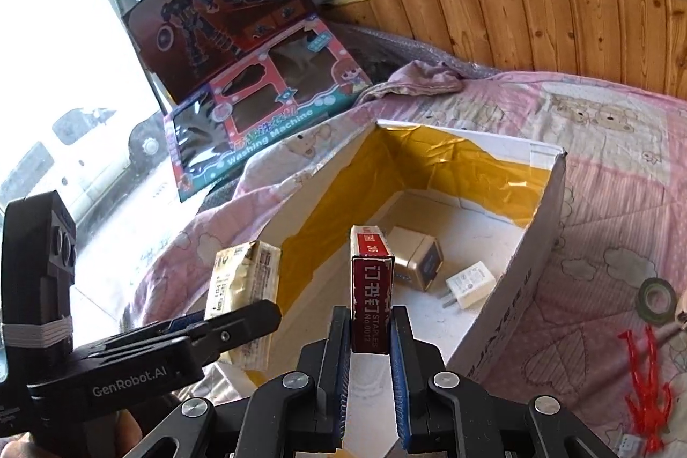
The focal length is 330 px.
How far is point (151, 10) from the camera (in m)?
0.567
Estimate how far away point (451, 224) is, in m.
0.393
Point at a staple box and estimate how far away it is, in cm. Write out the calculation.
Pixel: (370, 304)
Endpoints: (350, 290), (391, 290)
Size in the image = 391 - 350 = 41 px
Real size ≈ 1.4 cm
Depth = focal length · real size / size in the image = 330 · 1.4 / 41 = 11.3 cm
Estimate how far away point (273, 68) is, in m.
0.695
